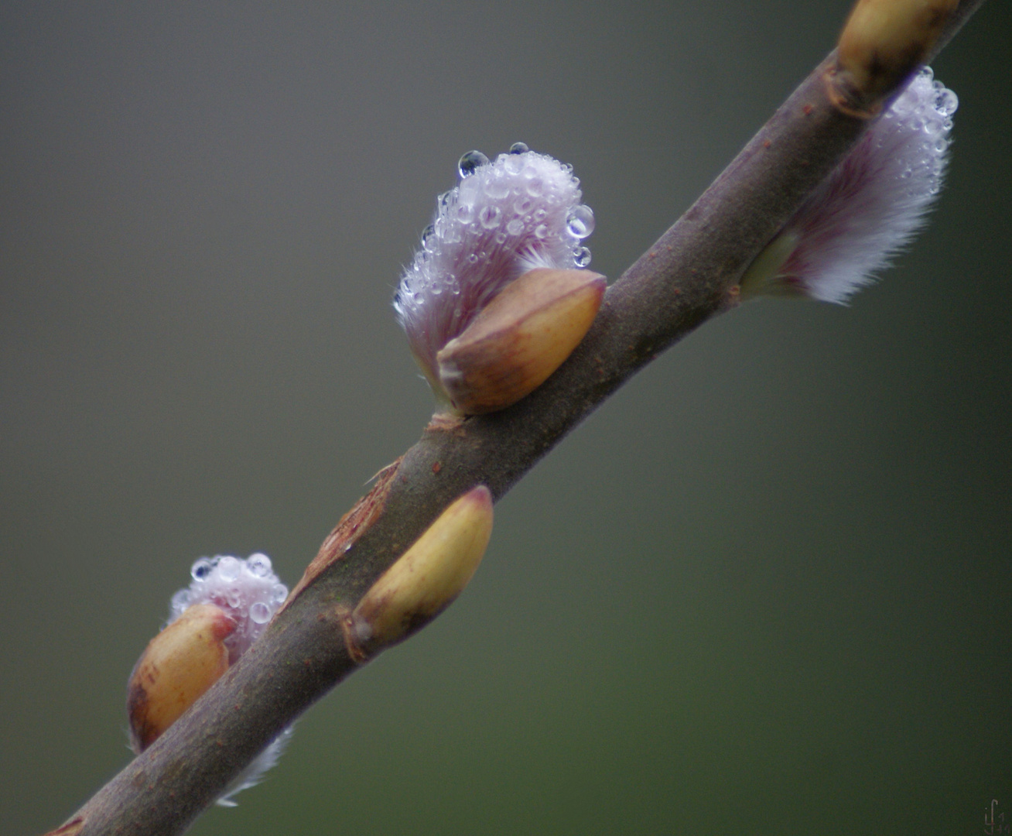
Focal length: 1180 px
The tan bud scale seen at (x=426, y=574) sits 2 inches from the camera.
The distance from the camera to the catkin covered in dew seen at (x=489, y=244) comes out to 2 inches.
